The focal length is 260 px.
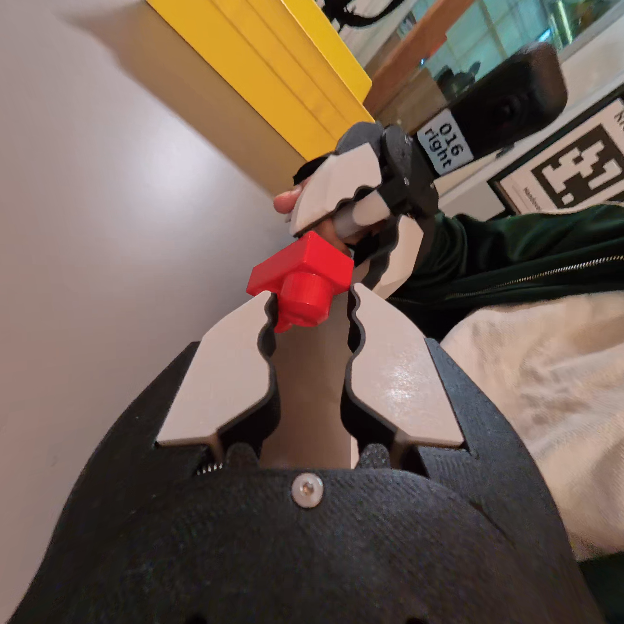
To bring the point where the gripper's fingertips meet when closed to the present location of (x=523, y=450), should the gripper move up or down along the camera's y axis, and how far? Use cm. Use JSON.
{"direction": "down", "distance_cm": 4.1}

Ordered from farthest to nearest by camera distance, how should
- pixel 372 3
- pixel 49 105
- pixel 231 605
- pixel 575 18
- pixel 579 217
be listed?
pixel 372 3 → pixel 575 18 → pixel 579 217 → pixel 49 105 → pixel 231 605

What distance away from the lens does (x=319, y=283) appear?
127 mm

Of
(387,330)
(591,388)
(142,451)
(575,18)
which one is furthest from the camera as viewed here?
(575,18)

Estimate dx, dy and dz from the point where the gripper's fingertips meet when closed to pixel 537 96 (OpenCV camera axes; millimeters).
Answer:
(128, -111, 2)

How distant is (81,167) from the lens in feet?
0.543

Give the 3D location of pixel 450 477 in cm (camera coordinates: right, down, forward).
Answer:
(2.9, 3.5, 5.5)

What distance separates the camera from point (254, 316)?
10.6 centimetres

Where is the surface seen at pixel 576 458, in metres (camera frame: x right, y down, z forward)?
(0.217, 0.120, 0.214)

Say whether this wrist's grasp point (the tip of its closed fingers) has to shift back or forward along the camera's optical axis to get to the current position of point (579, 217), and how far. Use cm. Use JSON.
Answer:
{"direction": "forward", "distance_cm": 18.6}

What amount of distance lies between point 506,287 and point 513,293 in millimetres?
17

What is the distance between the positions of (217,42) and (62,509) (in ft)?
1.413

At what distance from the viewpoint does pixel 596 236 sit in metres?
0.306

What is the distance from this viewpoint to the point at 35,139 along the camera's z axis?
15.4 cm

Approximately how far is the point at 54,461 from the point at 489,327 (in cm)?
39.1

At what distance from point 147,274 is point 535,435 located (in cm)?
34.9

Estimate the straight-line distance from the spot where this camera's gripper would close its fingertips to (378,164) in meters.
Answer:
0.106

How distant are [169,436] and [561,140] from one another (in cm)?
104.8

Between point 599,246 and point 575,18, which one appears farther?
point 575,18

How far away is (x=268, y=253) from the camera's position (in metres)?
0.252

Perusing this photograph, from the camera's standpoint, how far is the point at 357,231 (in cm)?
21.6

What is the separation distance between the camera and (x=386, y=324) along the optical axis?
0.330 ft

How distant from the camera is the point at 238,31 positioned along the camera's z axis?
0.937 feet

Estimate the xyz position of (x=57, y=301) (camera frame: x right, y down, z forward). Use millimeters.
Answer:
(-127, -5, 131)

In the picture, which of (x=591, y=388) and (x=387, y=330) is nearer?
(x=387, y=330)

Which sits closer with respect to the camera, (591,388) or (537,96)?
(537,96)

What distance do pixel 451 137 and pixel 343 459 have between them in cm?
25.8
